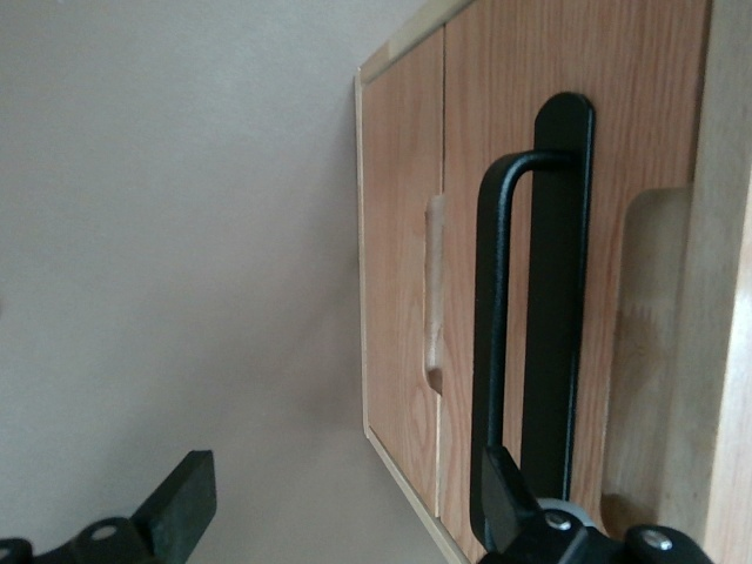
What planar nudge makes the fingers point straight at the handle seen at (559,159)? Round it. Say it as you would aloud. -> Seven centimetres right; ten centimetres up.
